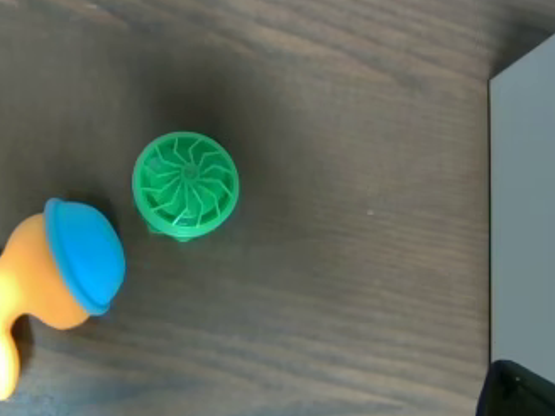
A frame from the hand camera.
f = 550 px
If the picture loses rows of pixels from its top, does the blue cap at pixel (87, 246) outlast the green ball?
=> Yes.
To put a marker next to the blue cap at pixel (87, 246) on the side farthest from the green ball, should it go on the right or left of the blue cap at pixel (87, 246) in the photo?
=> Left.
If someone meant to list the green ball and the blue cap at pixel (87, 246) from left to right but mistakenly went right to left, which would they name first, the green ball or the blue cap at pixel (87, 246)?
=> The green ball.
